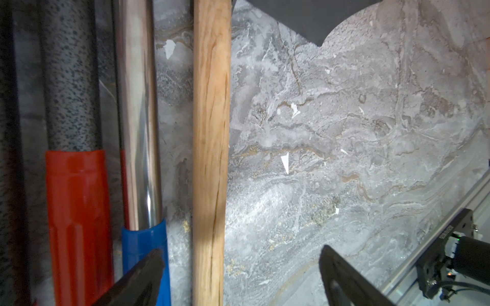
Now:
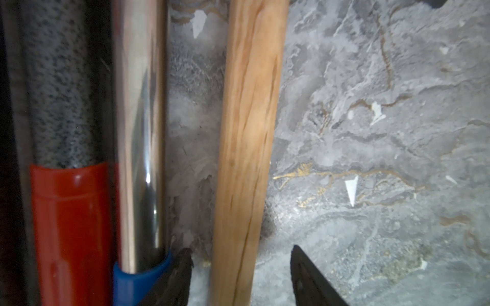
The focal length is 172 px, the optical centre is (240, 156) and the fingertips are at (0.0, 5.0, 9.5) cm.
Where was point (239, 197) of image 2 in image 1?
[210, 165]
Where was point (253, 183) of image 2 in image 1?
[218, 155]
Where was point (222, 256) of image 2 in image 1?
[201, 211]
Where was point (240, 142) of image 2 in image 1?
[208, 127]
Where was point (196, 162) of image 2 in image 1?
[174, 149]
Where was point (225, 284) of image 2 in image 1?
[205, 232]
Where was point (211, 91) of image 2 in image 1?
[182, 96]
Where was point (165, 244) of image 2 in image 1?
[159, 209]
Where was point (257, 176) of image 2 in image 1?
[221, 150]
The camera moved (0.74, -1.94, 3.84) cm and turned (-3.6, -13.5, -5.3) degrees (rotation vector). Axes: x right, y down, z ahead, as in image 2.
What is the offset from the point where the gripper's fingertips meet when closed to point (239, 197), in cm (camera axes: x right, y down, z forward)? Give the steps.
Same point in image 1: (210, 165)
Lens distortion: small
Without the rotation = (210, 165) rotated by (3.6, 13.5, 5.3) degrees = (251, 153)
Parallax in y = 153 - 197 = -44 px
Pixels from centre = 153 - 156 = -3 px
Depth = (focal length * move down - pixels from centre * move ahead) / parallax = (172 * (-1.94) - (-3) * 3.84) / (-44) = (-333.68 - (-11.52)) / (-44) = -322.16 / (-44) = 7.3 cm
Right of the camera ≈ 0.0 cm
Down from the camera ≈ 1.6 cm
From the fingertips = (right, down, depth) - fingertips = (0.0, 1.6, 7.3) - (0.0, 5.0, 9.5) = (0.0, -3.4, -2.2) cm
Between the fingers? no
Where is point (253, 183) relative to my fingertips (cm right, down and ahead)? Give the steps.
Same point in image 1: (218, 155)
Lens distortion: small
Without the rotation = (218, 155) rotated by (3.6, 13.5, 5.3) degrees = (259, 144)
Parallax in y = 144 - 183 = -39 px
Pixels from centre = 144 - 156 = -12 px
Depth = (focal length * move down - pixels from centre * move ahead) / parallax = (172 * (-1.94) - (-12) * 3.84) / (-39) = (-333.68 - (-46.08)) / (-39) = -287.6 / (-39) = 7.4 cm
Right of the camera = (x - centre x) * depth / focal length = (253 - 240) * 7.4 / 172 = 0.6 cm
Down from the camera = (y - centre y) * depth / focal length = (183 - 156) * 7.4 / 172 = 1.2 cm
From the fingertips = (right, down, depth) - fingertips = (0.6, 1.2, 7.4) - (0.0, 5.0, 9.5) = (0.6, -3.8, -2.1) cm
Between the fingers? no
